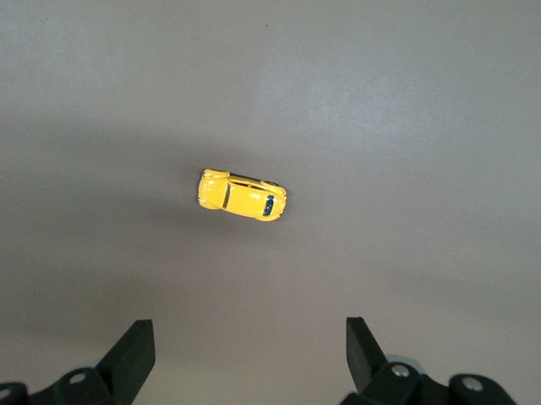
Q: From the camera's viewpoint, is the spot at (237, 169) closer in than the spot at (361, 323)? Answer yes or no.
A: No
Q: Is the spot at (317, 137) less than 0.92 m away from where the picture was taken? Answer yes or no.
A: Yes
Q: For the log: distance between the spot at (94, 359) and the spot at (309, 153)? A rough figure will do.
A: 0.42 m
